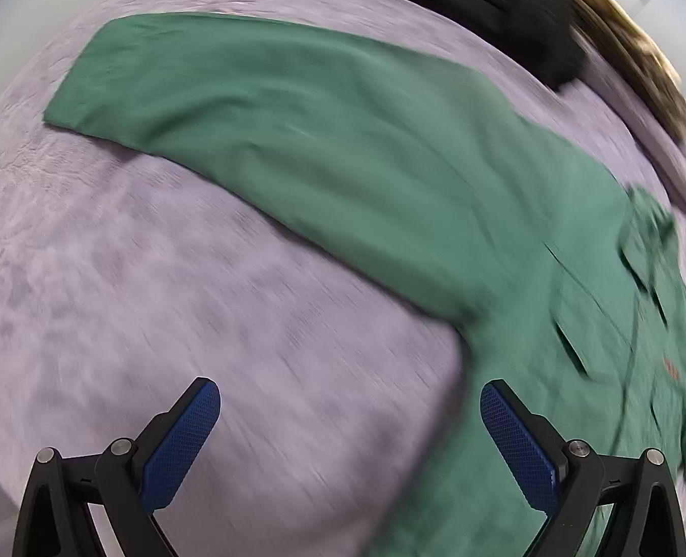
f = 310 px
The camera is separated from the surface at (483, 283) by 7.3 inches.
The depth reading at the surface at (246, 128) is 7.1 inches.
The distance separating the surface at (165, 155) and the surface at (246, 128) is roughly 2.2 inches.
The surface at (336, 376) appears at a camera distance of 6.2 inches.
